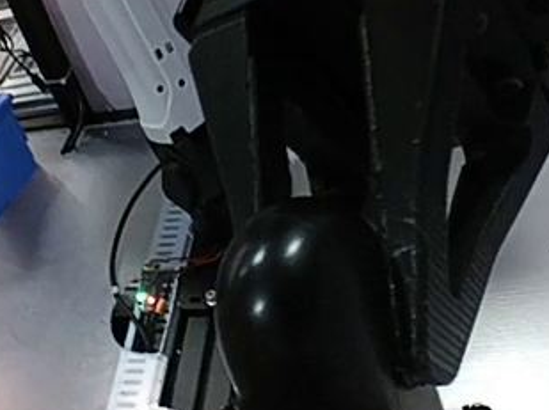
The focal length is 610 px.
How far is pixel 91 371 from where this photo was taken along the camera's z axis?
1.751 feet

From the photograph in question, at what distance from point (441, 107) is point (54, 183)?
2.340 ft

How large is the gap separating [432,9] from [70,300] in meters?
0.570

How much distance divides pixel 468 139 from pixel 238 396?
0.265 feet

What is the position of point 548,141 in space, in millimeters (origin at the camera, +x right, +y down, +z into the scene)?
(66, -15, 137)

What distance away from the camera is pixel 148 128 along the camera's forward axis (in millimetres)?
462

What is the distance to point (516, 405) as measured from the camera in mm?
418

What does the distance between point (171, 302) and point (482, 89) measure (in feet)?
1.566

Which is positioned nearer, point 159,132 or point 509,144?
point 509,144

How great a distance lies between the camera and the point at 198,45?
138mm

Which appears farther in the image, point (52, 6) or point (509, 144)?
point (52, 6)

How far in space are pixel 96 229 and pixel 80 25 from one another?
0.845ft

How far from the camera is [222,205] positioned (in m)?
0.522

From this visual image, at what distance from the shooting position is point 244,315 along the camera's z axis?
0.089 meters

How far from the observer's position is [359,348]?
0.089 m

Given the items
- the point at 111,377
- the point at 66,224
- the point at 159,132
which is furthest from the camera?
the point at 66,224

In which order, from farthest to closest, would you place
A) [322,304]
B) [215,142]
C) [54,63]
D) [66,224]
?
[54,63] → [66,224] → [215,142] → [322,304]

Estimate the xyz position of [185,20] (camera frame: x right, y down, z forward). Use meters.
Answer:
(-0.025, -0.050, 0.161)

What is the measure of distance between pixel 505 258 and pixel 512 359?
0.103m

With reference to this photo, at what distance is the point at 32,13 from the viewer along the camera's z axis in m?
0.682

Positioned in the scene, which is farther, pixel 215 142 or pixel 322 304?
pixel 215 142

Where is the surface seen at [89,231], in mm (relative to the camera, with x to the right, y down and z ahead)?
(-207, 33, 665)

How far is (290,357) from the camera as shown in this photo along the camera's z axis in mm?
87
